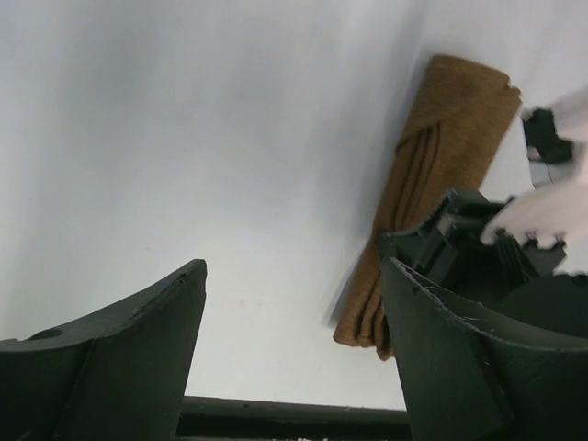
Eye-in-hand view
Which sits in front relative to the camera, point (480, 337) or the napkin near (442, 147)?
Point (480, 337)
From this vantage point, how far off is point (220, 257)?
Approximately 11 inches
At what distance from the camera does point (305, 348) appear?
Approximately 13 inches
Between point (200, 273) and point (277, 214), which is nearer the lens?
Point (200, 273)
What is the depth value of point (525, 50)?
Approximately 12 inches
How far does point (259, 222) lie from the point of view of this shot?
Approximately 11 inches
